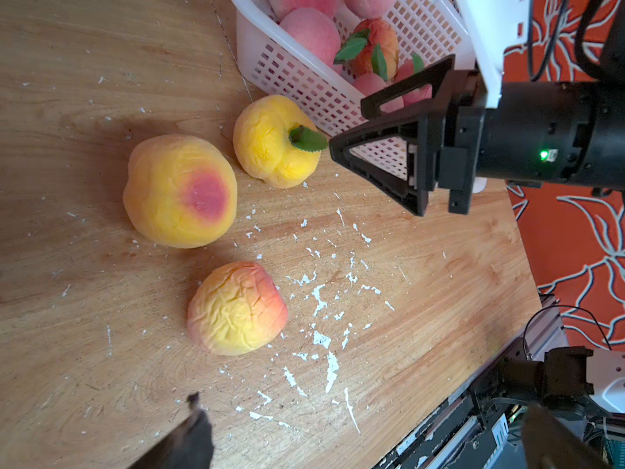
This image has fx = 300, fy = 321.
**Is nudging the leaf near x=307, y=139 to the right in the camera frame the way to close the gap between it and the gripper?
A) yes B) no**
A)

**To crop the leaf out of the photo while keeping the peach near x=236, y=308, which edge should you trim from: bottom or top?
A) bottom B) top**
B)

